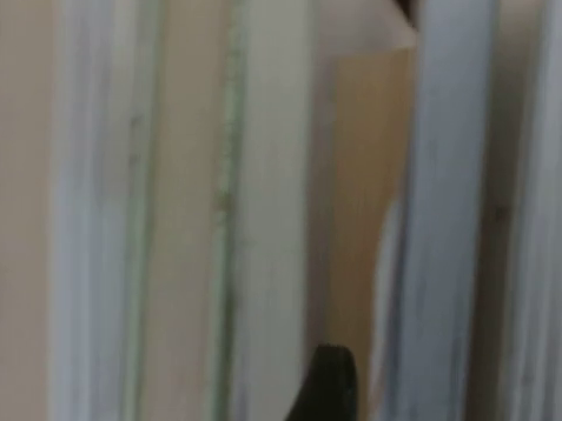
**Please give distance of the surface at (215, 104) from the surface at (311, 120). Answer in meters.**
0.021 m

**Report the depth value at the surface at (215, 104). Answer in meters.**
0.156 m

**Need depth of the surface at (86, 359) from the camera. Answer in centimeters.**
15.8 cm

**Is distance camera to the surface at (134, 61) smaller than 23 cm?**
yep

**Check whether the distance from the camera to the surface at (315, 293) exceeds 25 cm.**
nope

